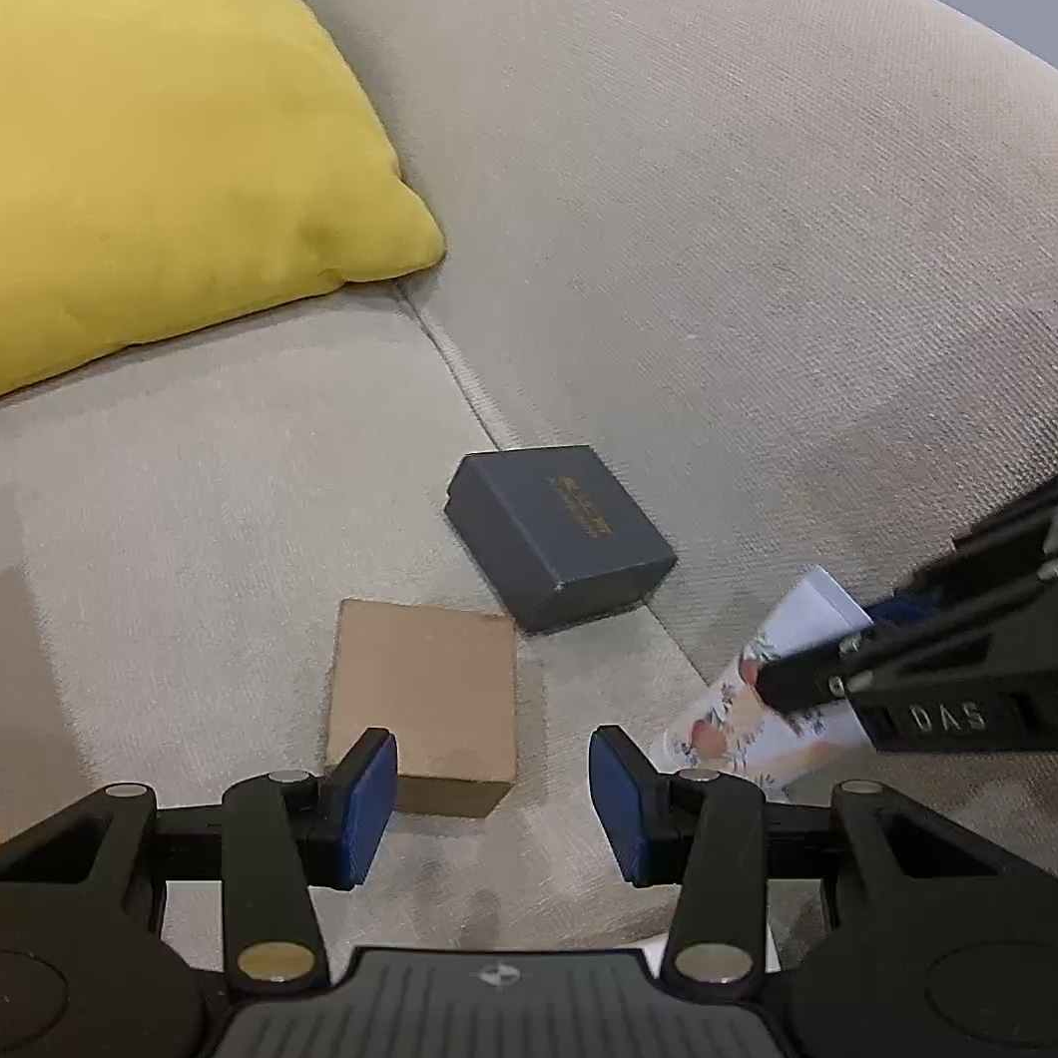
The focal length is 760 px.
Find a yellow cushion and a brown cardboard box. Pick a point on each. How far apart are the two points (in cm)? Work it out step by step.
Yellow cushion: at (19, 165), depth ≈ 30.9 cm
Brown cardboard box: at (429, 674), depth ≈ 24.1 cm
Gap across the image ≈ 35.1 cm
Depth gap = 30.9 − 24.1 = 6.8 cm
Straight-line distance = √(gap across the image² + depth gap²) = √(35.1² + 6.8²) = 35.8 cm
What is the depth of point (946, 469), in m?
0.241
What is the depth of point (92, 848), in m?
0.084
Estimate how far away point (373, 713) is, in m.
0.227
